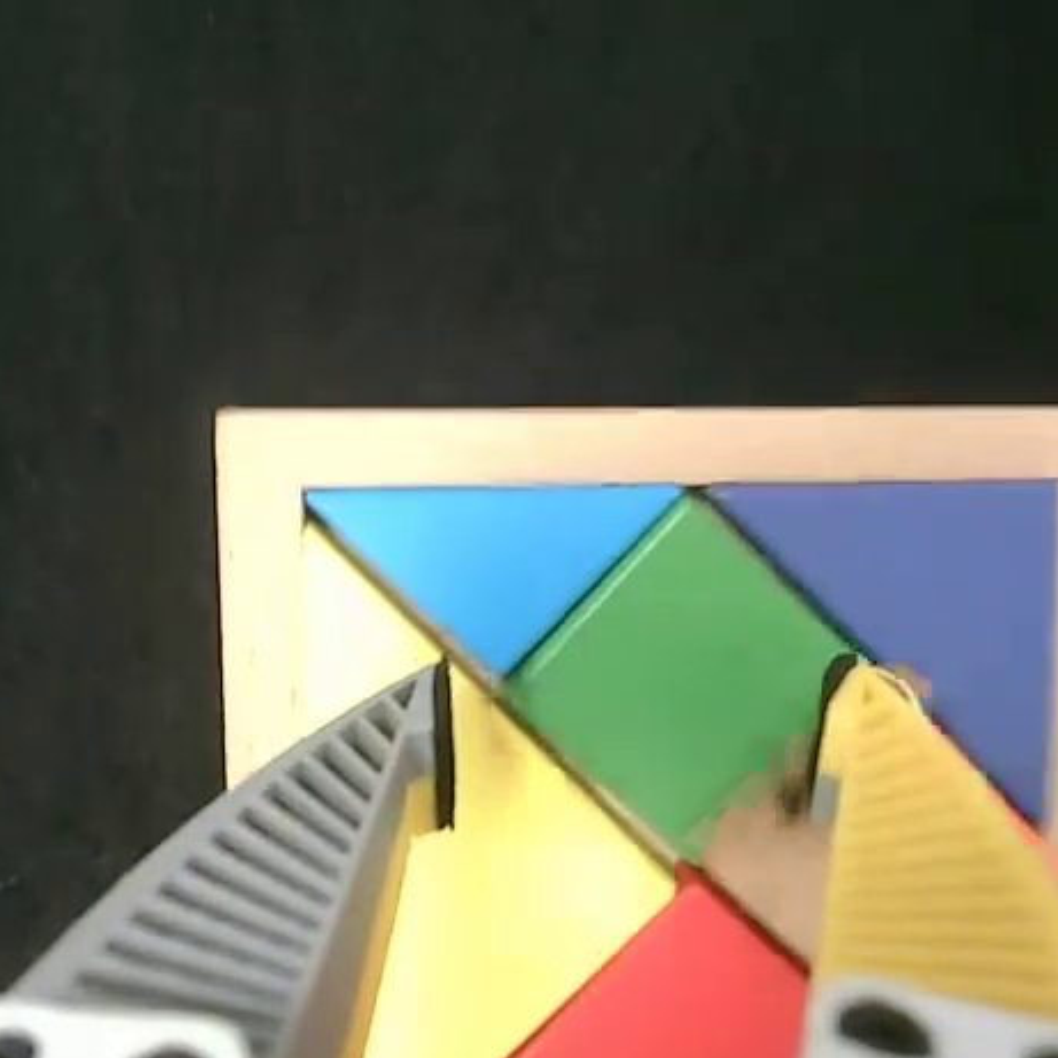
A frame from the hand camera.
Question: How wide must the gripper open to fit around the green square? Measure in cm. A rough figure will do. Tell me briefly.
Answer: About 4 cm, judging by the image.

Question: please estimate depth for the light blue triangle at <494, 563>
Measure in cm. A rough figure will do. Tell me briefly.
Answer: About 14 cm.

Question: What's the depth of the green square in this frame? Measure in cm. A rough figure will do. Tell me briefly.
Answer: 14 cm, roughly.

